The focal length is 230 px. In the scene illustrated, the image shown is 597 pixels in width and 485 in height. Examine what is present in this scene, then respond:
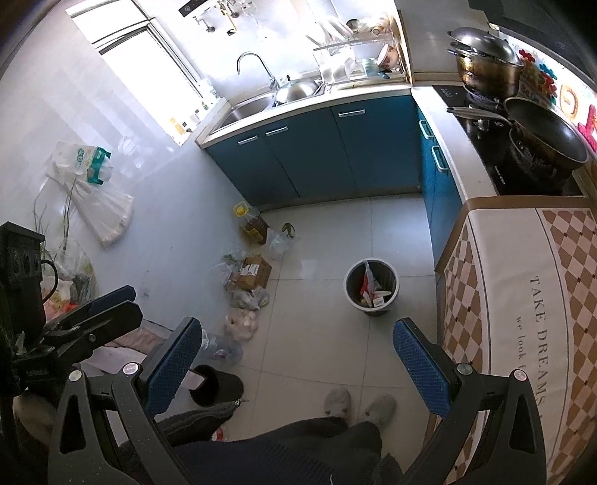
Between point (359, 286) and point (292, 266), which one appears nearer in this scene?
point (359, 286)

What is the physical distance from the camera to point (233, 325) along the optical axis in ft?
4.341

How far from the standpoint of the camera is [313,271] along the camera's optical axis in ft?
4.552

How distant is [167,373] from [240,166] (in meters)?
1.461

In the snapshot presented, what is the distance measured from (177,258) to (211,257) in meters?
0.259

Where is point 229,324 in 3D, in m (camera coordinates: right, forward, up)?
(-0.402, 1.315, -0.435)

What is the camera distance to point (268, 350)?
1.246 m

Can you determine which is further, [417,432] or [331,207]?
[331,207]

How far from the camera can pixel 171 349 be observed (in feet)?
0.279

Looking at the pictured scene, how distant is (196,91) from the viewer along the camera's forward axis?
1.232 metres

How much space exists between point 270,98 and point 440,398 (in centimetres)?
162.3

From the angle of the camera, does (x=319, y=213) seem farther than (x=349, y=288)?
Yes

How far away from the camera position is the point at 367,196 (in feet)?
4.881

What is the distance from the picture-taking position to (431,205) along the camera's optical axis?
0.979m

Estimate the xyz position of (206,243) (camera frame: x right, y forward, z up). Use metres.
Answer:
(-0.518, 1.285, 0.052)

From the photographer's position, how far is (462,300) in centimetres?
44.9

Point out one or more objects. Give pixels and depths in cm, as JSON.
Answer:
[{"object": "box", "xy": [252, 272], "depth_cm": 139.2}]

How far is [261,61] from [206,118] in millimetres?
519
